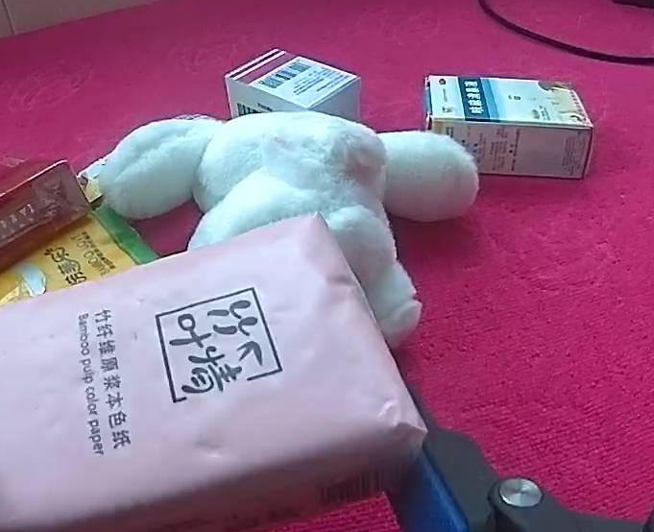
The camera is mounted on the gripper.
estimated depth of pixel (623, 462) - 6 inches.
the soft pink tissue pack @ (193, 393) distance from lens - 3 inches.
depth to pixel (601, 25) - 13 inches.
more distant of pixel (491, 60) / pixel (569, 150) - Pixel (491, 60).
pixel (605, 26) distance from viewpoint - 13 inches.
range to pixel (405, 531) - 4 inches.
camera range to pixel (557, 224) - 8 inches.
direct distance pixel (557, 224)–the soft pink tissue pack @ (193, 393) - 7 inches.
